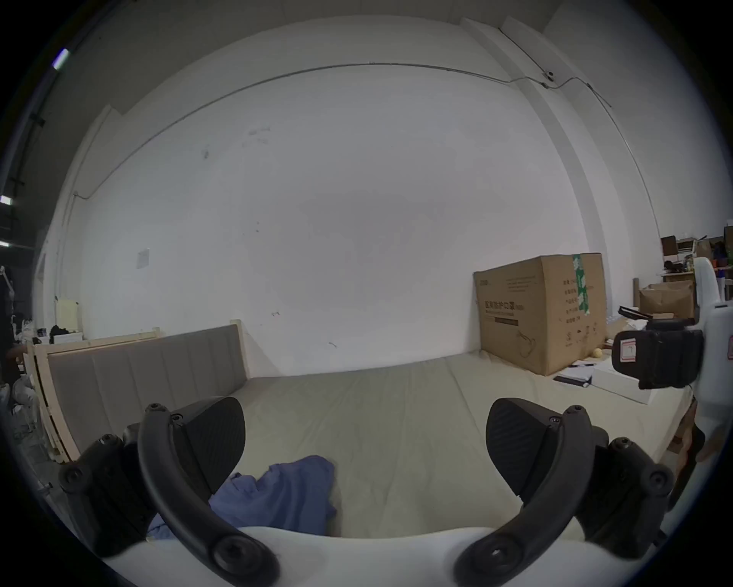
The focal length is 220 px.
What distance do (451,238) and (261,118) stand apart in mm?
1819

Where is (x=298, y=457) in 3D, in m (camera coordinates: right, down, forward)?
(-0.182, 0.434, 0.453)

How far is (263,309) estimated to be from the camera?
1.241 meters

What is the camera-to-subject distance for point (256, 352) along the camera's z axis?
4.037ft

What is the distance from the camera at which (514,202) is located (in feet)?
4.223

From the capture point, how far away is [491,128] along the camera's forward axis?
4.273 ft

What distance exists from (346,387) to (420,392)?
1.143 ft

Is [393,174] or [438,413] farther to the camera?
[393,174]

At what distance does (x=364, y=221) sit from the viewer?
1.269m

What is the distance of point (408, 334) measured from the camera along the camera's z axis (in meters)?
1.255

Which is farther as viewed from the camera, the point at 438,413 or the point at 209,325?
the point at 209,325

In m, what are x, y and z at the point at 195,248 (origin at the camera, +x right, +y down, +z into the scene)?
(-1.253, -0.338, 1.243)

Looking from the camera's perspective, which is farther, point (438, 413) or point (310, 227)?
point (310, 227)

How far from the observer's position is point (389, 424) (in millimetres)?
602

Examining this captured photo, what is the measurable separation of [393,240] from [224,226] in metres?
1.164

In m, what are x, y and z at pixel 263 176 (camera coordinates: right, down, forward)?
(-0.723, -0.826, 1.270)

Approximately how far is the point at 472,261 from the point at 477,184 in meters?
0.580

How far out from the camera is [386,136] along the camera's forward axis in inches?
50.85

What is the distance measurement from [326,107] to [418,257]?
1.421 meters

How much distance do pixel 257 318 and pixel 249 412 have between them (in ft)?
2.157

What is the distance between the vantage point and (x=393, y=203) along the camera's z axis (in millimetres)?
1275
